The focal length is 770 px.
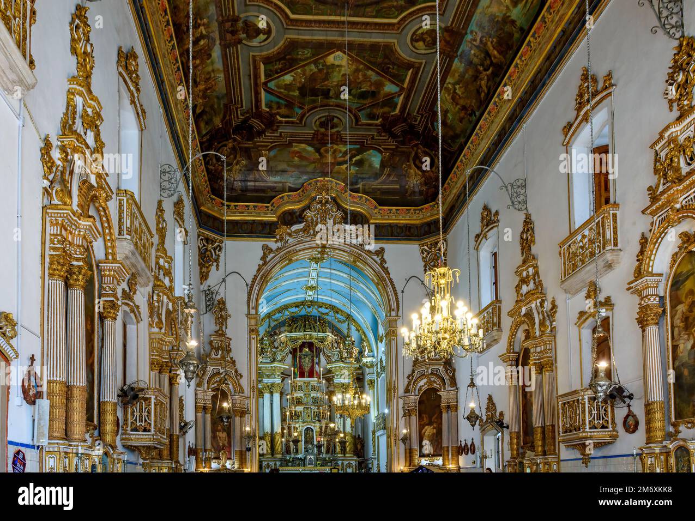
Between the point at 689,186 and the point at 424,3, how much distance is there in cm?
1016

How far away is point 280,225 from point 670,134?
16.7 meters

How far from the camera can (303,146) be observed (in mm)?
25246

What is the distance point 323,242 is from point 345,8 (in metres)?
9.20

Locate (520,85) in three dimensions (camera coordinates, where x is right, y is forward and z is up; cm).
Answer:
(396, 1759, 402)

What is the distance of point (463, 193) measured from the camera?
913 inches

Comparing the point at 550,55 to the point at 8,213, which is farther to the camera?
the point at 550,55

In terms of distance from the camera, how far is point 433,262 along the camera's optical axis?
2571 centimetres

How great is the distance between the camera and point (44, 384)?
794 centimetres

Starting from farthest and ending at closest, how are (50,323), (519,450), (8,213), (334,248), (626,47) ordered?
1. (334,248)
2. (519,450)
3. (626,47)
4. (50,323)
5. (8,213)

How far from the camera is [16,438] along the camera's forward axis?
701 cm

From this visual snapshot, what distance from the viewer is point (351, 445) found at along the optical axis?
42.2 m

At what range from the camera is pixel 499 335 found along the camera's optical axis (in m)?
19.0

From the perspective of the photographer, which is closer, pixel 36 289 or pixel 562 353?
pixel 36 289

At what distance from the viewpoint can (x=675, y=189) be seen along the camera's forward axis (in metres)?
10.0

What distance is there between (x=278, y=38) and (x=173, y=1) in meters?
4.02

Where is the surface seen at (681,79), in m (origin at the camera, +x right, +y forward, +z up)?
(4.40, 10.13, 2.39)

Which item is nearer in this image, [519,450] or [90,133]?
[90,133]

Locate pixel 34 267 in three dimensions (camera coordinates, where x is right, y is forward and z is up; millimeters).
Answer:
(-3133, 7666, -68)

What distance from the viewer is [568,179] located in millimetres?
14553

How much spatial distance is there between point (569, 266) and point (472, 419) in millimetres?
7027

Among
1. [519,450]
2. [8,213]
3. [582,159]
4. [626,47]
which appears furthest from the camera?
[519,450]

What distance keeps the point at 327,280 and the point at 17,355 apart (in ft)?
95.2
